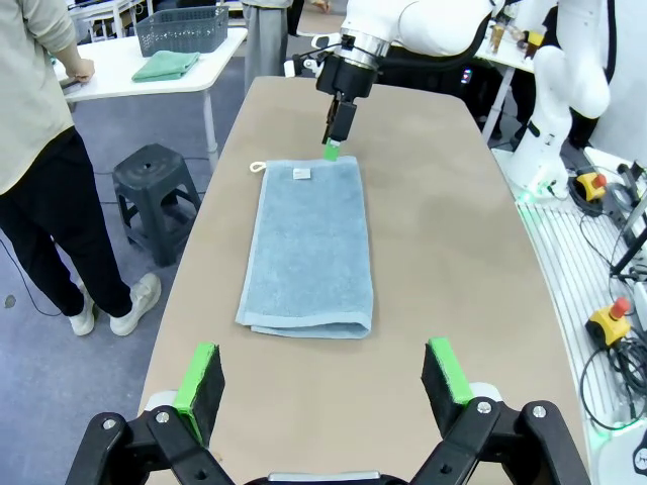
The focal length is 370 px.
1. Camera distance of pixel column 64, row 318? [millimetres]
~1327 mm
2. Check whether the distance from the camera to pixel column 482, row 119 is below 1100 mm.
No
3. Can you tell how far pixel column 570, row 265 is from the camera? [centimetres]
~76.0 cm
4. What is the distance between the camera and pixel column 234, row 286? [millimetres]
~504 mm
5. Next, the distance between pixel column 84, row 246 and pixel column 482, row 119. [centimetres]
~271.6 cm
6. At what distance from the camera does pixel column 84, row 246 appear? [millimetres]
~936 mm
